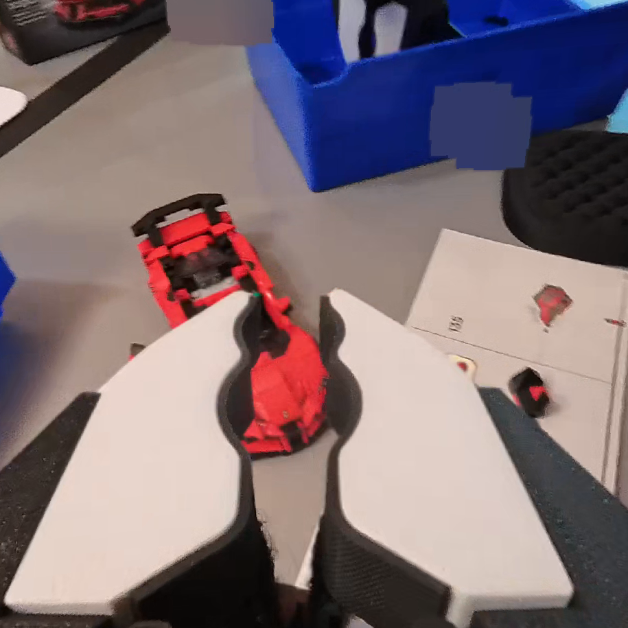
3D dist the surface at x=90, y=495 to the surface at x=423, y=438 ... 0.049 meters
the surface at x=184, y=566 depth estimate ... 0.065 meters
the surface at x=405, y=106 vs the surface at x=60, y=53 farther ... The surface at x=60, y=53
